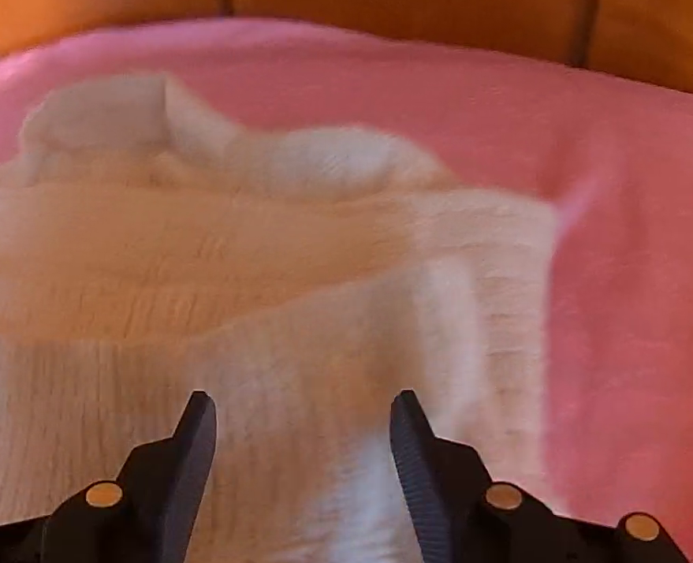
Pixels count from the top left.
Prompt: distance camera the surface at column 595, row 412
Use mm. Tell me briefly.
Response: Its depth is about 182mm.

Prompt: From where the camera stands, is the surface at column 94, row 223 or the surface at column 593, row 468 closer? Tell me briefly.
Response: The surface at column 593, row 468 is nearer.

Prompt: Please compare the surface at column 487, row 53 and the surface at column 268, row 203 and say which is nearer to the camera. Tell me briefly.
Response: I'd say the surface at column 268, row 203.

